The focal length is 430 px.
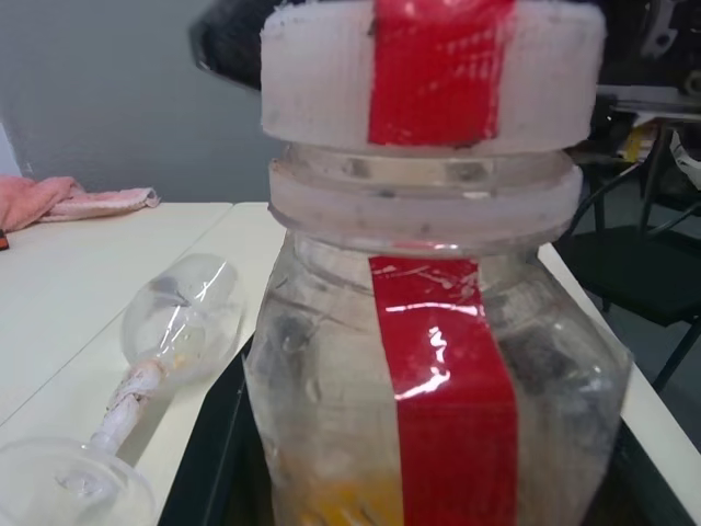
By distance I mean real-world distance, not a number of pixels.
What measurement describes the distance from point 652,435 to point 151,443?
0.279m

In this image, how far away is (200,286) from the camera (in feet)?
1.042

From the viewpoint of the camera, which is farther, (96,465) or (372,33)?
(96,465)

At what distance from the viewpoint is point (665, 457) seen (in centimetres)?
22.6

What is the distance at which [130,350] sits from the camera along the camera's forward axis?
29.2cm

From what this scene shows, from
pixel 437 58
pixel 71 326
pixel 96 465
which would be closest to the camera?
pixel 437 58

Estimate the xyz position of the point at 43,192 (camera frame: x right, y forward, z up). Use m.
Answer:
(-0.445, 0.633, 0.108)

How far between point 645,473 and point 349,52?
0.073 meters

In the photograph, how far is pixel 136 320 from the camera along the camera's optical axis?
294 mm

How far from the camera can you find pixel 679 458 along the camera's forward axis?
225 millimetres

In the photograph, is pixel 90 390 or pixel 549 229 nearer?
pixel 549 229

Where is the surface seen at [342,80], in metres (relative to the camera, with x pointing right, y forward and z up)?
(-0.001, 0.062, 0.027)

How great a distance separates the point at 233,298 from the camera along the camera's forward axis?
1.197 ft

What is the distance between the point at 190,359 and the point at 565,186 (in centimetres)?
26.9

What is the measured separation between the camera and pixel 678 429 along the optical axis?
0.245 m

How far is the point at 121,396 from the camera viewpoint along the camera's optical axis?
0.249 m

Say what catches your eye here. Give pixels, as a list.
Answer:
- wine glass (164,330)
- bottle (433,373)

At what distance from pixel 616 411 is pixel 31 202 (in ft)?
2.474
